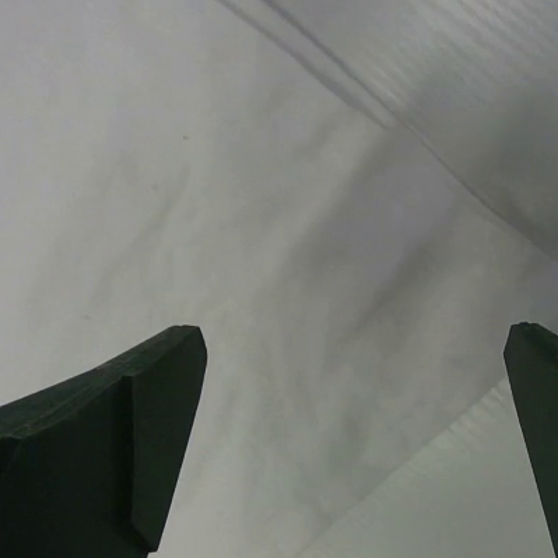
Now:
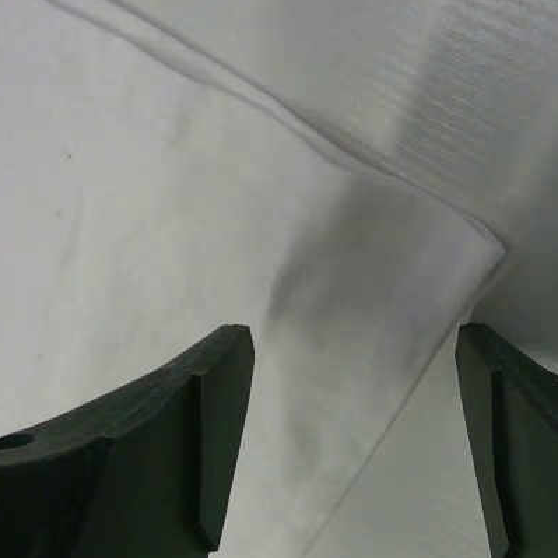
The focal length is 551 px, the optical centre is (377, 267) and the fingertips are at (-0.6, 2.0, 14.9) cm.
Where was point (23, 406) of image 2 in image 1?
[51, 365]
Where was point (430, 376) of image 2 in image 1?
[496, 388]
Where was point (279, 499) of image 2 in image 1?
[313, 482]
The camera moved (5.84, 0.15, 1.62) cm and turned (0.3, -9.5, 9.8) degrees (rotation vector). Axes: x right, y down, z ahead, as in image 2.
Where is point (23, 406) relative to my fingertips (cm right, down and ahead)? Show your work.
Same point in image 1: (51, 365)
Lens distortion: small
Corrected for the turn = (51, 365) rotated by (-0.3, 9.5, -9.8) degrees = (183, 403)
Parallax in x = 183 - 23 = 160 px
Pixels from centre = 183 - 377 = -194 px
Depth = (focal length · move right - pixels from centre · move ahead) / parallax = (551 · 5.84 - (-194) · 1.62) / 160 = (3217.84 - (-314.28)) / 160 = 3532.12 / 160 = 22.1 cm
Right of the camera ≈ -14.4 cm
Down from the camera ≈ 5.7 cm
From the fingertips = (right, down, depth) - fingertips = (-14.4, 5.7, 22.1) - (-0.6, 2.0, 14.9) = (-13.8, 3.7, 7.2) cm
Would the fingertips close on that exact spot? no
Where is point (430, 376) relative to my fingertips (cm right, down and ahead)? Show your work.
Same point in image 1: (496, 388)
Lens distortion: small
Corrected for the turn = (496, 388) rotated by (-0.3, 9.5, -9.8) degrees = (617, 366)
Parallax in x = 617 - 430 = 187 px
Pixels from centre = 617 - 377 = 240 px
Depth = (focal length · move right - pixels from centre · move ahead) / parallax = (551 · 5.84 - 240 · 1.62) / 187 = (3217.84 - 388.8) / 187 = 2829.04 / 187 = 15.1 cm
Right of the camera = (x - centre x) · depth / focal length = (430 - 377) · 15.1 / 551 = 1.5 cm
Down from the camera = (y - centre y) · depth / focal length = (376 - 267) · 15.1 / 551 = 3.0 cm
From the fingertips = (right, down, depth) - fingertips = (1.5, 3.0, 15.1) - (-0.6, 2.0, 14.9) = (2.1, 1.0, 0.2) cm
Would the fingertips close on that exact spot? maybe
